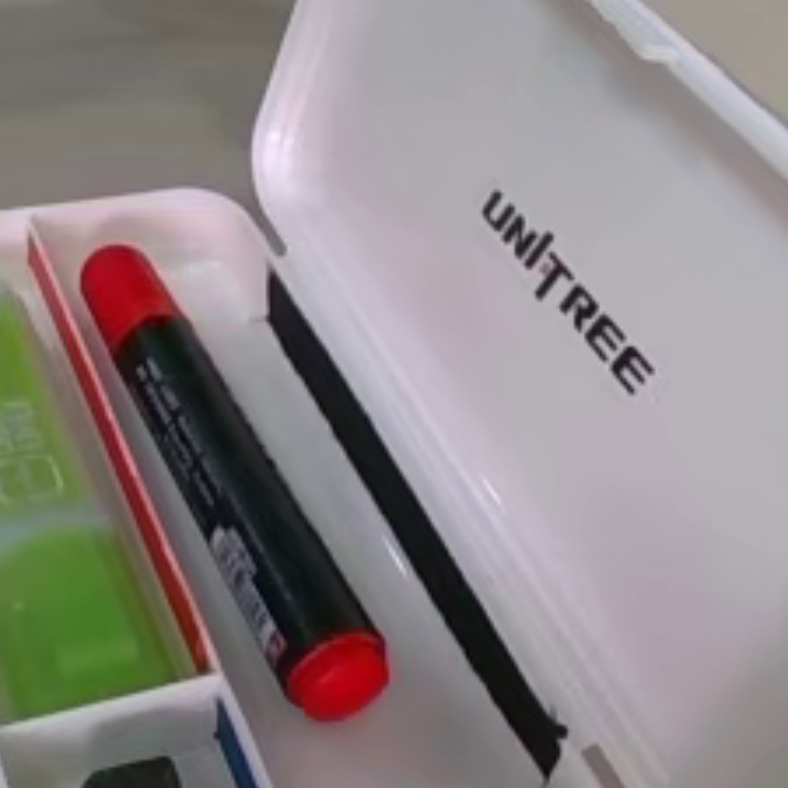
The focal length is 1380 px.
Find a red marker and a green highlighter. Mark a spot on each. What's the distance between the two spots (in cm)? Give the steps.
Red marker: at (313, 632), depth ≈ 22.3 cm
Green highlighter: at (64, 625), depth ≈ 22.5 cm
Offset across the image ≈ 4.1 cm
Depth offset = 22.5 − 22.3 = 0.2 cm
Distance = √(offset across the image² + depth offset²) = √(4.1² + 0.2²) = 4.1 cm
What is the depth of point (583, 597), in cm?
23.4
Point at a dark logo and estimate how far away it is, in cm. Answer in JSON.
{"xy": [530, 239], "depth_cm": 24.6}
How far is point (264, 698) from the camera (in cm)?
23.4
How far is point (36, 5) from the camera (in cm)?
43.3
